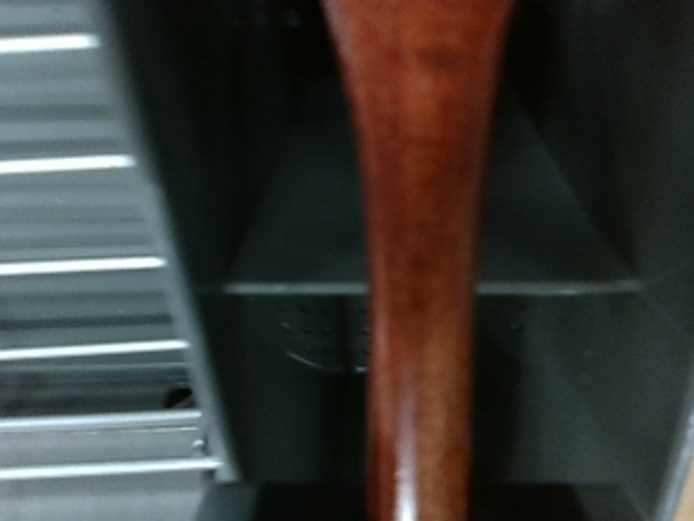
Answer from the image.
Range to point 53,27? A rough figure will do. Spell it out.
=> sixteen centimetres
How far off is point 129,461 from whoever took this picture? A rough figure will do. Spell it out.
=> nineteen centimetres
dist point 129,461 to point 83,226? A rough figure will do. Spell it out.
=> seven centimetres
What's the distance to point 597,335 from the camera position? A rough figure will do. Spell it out.
=> ten centimetres
